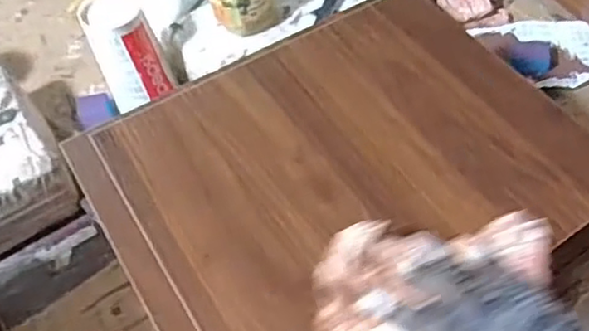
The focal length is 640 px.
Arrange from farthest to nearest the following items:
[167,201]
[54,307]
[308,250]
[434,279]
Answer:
[54,307]
[167,201]
[308,250]
[434,279]

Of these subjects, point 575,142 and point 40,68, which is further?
point 40,68

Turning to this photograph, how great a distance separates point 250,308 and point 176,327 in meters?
0.05

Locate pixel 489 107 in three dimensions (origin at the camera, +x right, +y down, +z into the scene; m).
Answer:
(0.168, -0.050, 0.527)

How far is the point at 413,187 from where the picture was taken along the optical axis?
1.591ft

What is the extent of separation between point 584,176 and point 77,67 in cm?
72.5

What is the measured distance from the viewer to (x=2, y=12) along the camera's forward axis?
1.04 m

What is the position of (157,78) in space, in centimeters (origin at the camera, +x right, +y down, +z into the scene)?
(-15.2, -10.3, 80.2)

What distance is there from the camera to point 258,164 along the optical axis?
531 millimetres

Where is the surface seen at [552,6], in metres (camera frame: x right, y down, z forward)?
(0.396, -0.247, 0.918)

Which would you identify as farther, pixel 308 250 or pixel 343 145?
pixel 343 145

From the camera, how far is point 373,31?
0.61m

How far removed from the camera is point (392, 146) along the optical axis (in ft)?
1.70

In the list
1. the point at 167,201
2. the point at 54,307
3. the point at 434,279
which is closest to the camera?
the point at 434,279

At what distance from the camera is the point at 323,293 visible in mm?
426

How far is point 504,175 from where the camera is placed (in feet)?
1.58

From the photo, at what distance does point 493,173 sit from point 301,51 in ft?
0.74

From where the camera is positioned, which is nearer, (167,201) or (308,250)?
(308,250)

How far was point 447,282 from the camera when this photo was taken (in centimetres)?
39.8

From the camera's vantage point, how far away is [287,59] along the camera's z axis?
606 mm

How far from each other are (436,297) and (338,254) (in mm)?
74

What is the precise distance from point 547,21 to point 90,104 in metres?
0.63

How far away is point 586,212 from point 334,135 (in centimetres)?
21.2
